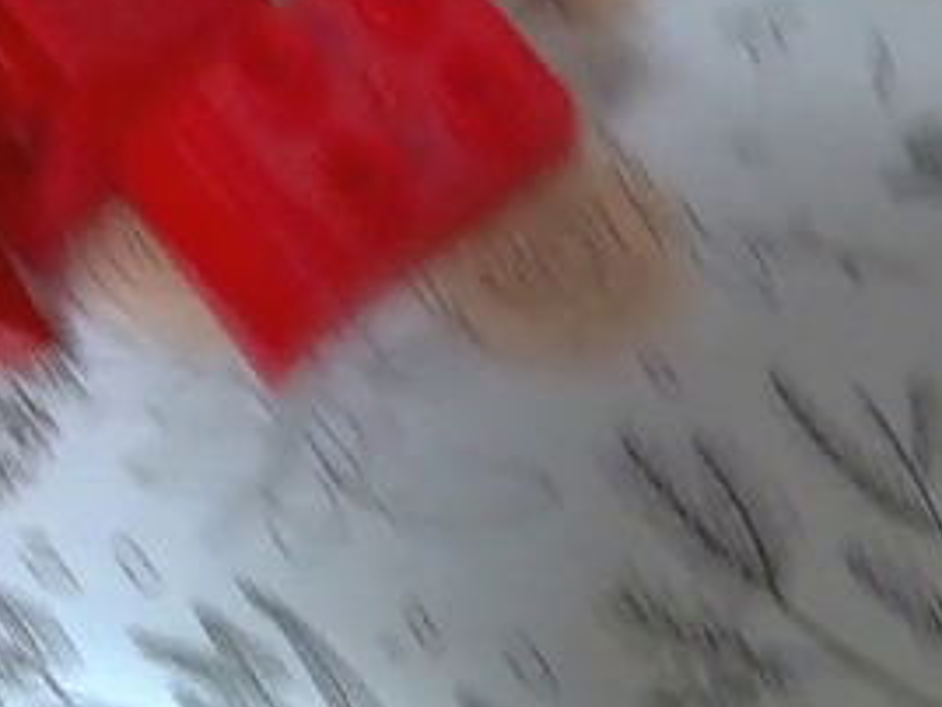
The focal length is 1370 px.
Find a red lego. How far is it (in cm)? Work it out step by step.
Position in the image: (376, 110)
Edge pixels: (180, 263), (502, 16)
Apparent size = √((502 − 180)² + (263 − 16)²) = 406 px
Actual size ≈ 4.7 cm
Distance = focal length × actual size ÷ apparent size = 1370 × 4.7 ÷ 406 = 15.9 cm
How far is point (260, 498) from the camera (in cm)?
16.2
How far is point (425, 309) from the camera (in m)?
0.17
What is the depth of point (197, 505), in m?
0.16
